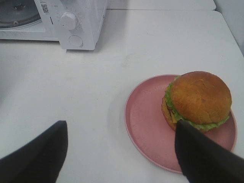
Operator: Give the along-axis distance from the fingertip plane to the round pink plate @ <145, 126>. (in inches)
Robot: 8.9 in or so.
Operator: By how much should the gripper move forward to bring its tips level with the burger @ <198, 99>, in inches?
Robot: I'd say 7.1 in.
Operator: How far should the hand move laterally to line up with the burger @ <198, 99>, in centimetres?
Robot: Something like 12.9 cm right.
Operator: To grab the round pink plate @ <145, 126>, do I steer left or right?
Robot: For the round pink plate @ <145, 126>, it's right.
